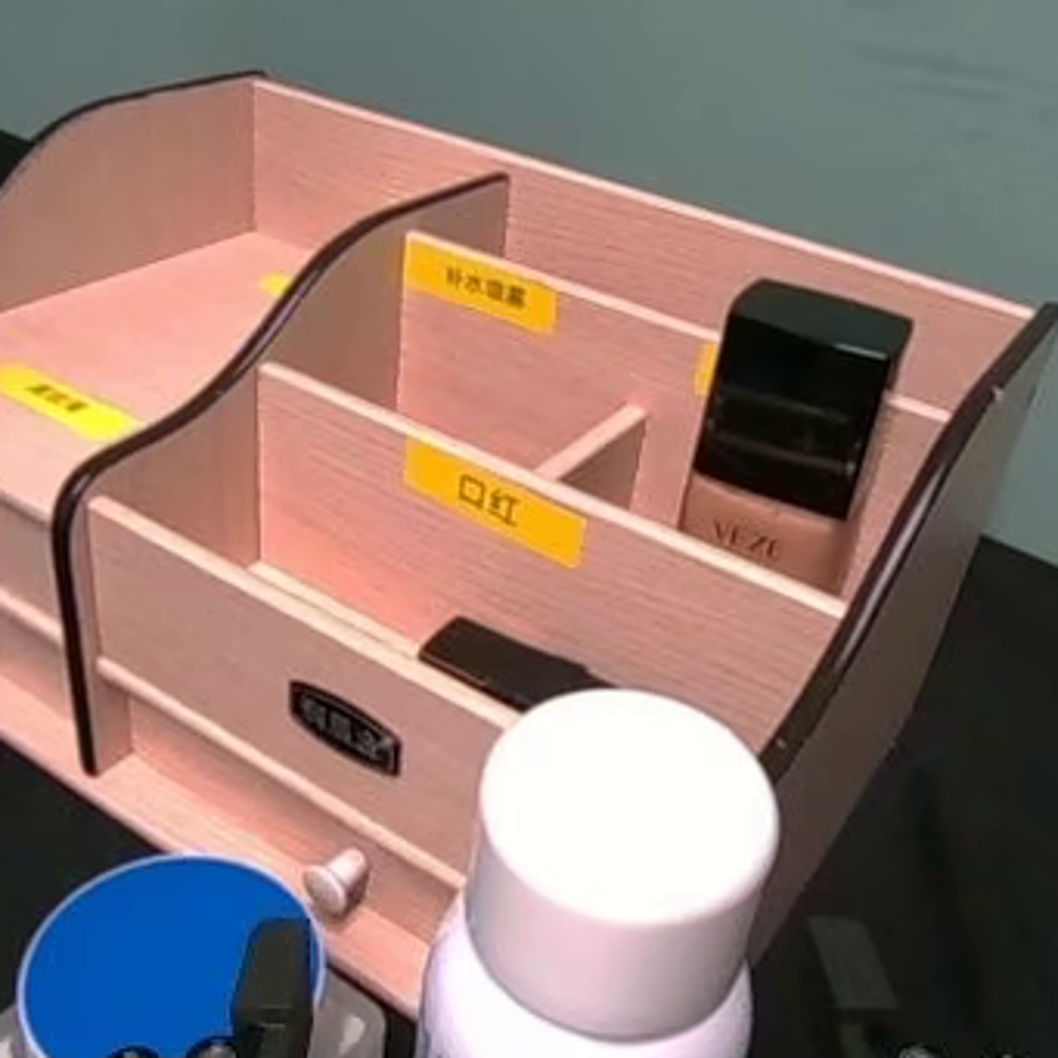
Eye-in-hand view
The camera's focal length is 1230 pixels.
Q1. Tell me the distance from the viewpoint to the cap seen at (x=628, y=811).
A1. 14.0 cm

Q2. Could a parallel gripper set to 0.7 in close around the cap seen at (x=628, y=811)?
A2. no

